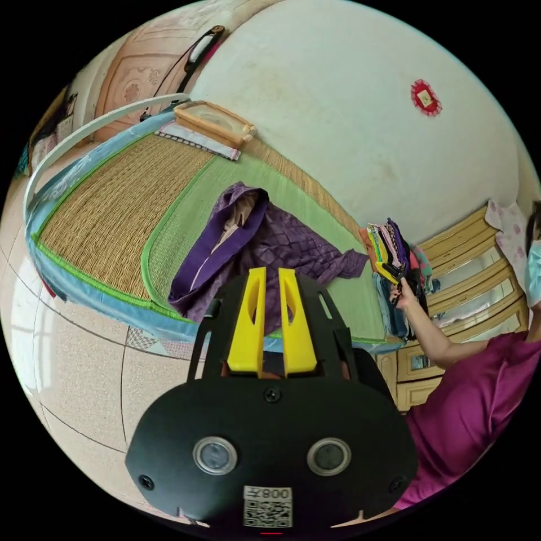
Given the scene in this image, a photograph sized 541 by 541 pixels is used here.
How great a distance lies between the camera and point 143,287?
0.944ft

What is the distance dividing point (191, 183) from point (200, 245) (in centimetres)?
28.8

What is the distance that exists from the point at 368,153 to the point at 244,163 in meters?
1.047

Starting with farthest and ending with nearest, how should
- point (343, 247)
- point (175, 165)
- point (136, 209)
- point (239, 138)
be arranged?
1. point (343, 247)
2. point (239, 138)
3. point (175, 165)
4. point (136, 209)

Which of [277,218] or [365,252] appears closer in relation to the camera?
[277,218]

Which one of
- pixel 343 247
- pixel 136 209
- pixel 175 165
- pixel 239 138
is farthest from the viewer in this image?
pixel 343 247

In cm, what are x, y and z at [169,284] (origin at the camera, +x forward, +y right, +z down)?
(33.1, -24.7, 2.3)

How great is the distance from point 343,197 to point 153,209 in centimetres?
157.5

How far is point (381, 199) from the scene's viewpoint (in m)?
1.306

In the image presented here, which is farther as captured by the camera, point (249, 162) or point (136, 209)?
point (249, 162)

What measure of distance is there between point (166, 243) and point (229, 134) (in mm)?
679

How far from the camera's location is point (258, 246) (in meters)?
0.524

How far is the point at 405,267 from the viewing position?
3.911 ft

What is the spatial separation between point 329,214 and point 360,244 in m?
0.483

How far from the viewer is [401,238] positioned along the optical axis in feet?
4.038

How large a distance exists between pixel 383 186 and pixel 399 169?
24.6 centimetres

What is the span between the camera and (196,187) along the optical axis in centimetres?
48.3

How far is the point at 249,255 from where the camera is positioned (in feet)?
1.620

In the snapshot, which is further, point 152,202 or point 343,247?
point 343,247

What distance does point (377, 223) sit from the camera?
1.582 metres

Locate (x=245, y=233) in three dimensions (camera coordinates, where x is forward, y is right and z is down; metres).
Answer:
(0.449, -0.078, -0.121)

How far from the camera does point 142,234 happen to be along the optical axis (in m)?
0.323

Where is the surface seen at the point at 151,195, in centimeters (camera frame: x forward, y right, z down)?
(36.5, -37.4, -24.4)
